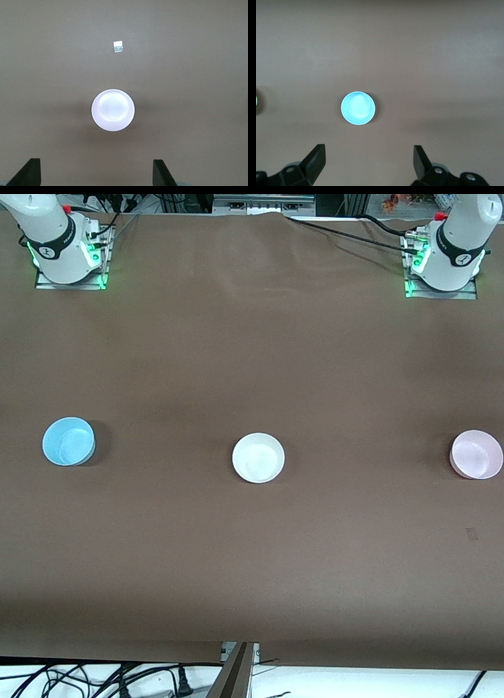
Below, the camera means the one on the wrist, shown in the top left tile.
**lateral offset of the small tape square at <117, 46> from the gripper fingers? Give it in millimetres. No need to be exact. Reply in plain English.**
With respect to the gripper tips, the lateral displacement of the small tape square at <117, 46> is 34 millimetres to the right.

**Q: Based on the wrist camera image, which vertical direction must the end effector shift to point directly at the small tape square at <117, 46>? Reply in plain English.**
To point right at the small tape square at <117, 46>, the image-frame shift for the gripper is up.

